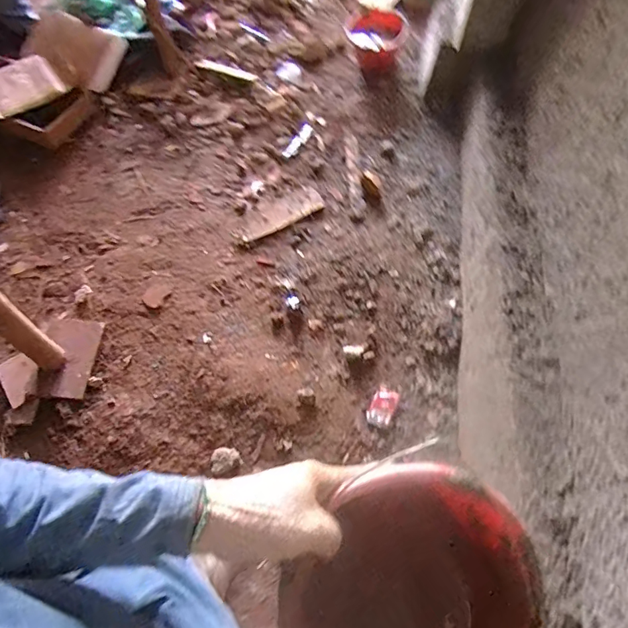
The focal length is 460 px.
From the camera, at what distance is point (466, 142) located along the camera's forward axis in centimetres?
171.4

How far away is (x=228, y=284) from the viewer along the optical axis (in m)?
1.56

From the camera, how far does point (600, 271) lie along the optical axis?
95.8 centimetres

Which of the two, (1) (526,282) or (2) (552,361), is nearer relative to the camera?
(2) (552,361)

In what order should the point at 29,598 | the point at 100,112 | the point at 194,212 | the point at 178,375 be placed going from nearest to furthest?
the point at 29,598 → the point at 178,375 → the point at 194,212 → the point at 100,112

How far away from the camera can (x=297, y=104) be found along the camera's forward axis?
6.331 ft

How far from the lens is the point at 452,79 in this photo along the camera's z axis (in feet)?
5.65

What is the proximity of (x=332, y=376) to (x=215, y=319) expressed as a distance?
1.360 ft

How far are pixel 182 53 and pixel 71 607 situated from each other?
2.12 metres

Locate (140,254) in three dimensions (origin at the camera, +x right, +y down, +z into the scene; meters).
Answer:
(-0.593, -0.202, 1.583)

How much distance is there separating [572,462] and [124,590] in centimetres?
88.2

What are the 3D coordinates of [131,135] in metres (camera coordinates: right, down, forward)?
(-0.733, -0.717, 1.864)

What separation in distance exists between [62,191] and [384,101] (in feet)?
4.34

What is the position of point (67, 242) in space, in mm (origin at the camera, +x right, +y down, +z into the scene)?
(-864, -249, 1625)

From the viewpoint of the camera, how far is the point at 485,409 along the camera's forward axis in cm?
121.7

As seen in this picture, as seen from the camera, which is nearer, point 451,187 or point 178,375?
point 178,375

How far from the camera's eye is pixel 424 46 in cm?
192.3

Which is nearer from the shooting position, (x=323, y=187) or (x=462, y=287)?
(x=462, y=287)

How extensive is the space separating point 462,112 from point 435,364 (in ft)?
3.24

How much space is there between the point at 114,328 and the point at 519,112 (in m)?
1.41

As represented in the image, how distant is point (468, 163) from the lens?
5.533ft

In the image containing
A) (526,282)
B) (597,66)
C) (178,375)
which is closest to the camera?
(597,66)

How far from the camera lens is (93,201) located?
5.760 ft
